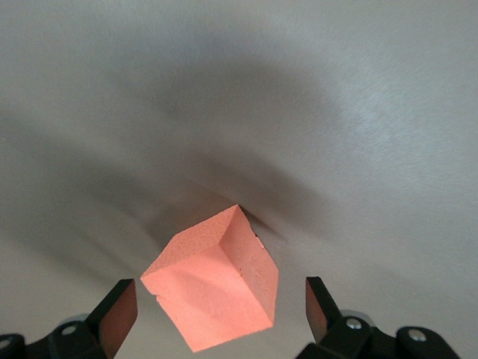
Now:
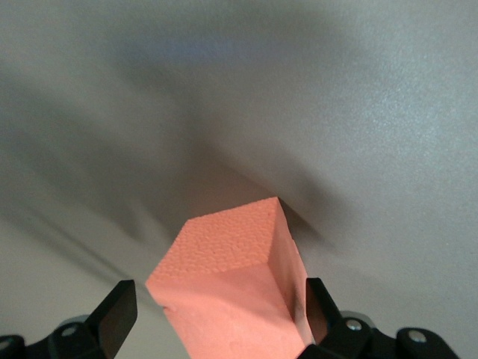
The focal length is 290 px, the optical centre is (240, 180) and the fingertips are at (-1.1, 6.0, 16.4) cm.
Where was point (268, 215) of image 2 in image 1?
[228, 217]
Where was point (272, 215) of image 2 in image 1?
[231, 216]
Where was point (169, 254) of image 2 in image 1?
[158, 257]
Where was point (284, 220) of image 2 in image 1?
[245, 221]
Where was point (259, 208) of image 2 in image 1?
[224, 214]
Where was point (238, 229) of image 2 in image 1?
[206, 231]
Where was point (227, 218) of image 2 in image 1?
[201, 226]
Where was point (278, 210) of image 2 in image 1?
[238, 213]
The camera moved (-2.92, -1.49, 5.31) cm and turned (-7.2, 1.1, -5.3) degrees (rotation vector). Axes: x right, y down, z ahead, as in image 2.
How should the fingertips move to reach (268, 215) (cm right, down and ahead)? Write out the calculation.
In image 1: (228, 217)
Lens distortion: small
Corrected for the turn = (228, 217) rotated by (7.2, -1.1, 5.3) degrees = (221, 179)
Disparity in x = 221 − 268 = -47 px
Pixels from centre = 221 − 240 = -19 px
Depth = (focal length × move right − pixels from centre × move ahead) / disparity = (290 × (-2.92) − (-19) × 5.31) / (-47) = (-846.8 − (-100.89)) / (-47) = -745.91 / (-47) = 15.9 cm
Right of the camera = (x − centre x) × depth / focal length = (268 − 240) × 15.9 / 290 = 1.5 cm
Down from the camera = (y − centre y) × depth / focal length = (215 − 180) × 15.9 / 290 = 1.9 cm
From the fingertips = (right, down, depth) − fingertips = (1.5, 1.9, 15.9) − (-1.1, 6.0, 16.4) = (2.6, -4.1, -0.5) cm
Between the fingers? no
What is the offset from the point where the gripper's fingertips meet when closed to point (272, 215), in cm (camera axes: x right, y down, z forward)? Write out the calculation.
In image 1: (231, 216)
Lens distortion: small
Corrected for the turn = (231, 216) rotated by (7.2, -1.1, 5.3) degrees = (224, 178)
Disparity in x = 224 − 272 = -48 px
Pixels from centre = 224 − 240 = -16 px
Depth = (focal length × move right − pixels from centre × move ahead) / disparity = (290 × (-2.92) − (-16) × 5.31) / (-48) = (-846.8 − (-84.96)) / (-48) = -761.84 / (-48) = 15.9 cm
Right of the camera = (x − centre x) × depth / focal length = (272 − 240) × 15.9 / 290 = 1.8 cm
Down from the camera = (y − centre y) × depth / focal length = (215 − 180) × 15.9 / 290 = 1.9 cm
From the fingertips = (right, down, depth) − fingertips = (1.8, 1.9, 15.9) − (-1.1, 6.0, 16.4) = (2.9, -4.1, -0.5) cm
Between the fingers? no
